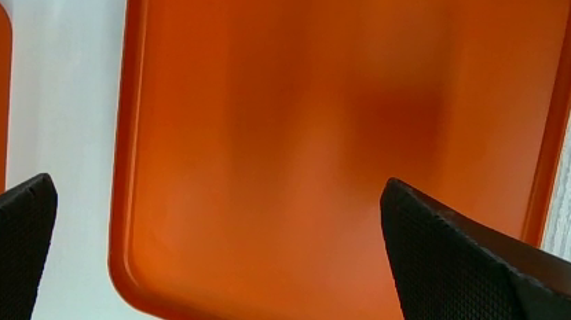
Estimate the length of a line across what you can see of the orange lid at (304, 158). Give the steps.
Physical span ≈ 19.2 cm
Endpoints: (118, 144), (554, 179)
Span in pixels = √((554 - 118)² + (179 - 144)²) = 437 px
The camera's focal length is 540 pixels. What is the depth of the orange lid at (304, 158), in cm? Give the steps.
Distance from the camera = focal length · physical span / span in pixels = 540 · 19.2 / 437 = 23.7 cm
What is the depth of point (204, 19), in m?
0.247
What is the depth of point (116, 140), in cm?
27.1
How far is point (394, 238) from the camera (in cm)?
14.0
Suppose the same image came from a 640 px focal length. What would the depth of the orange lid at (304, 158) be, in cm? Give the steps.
Distance from the camera = focal length · physical span / span in pixels = 640 · 19.2 / 437 = 28.1 cm
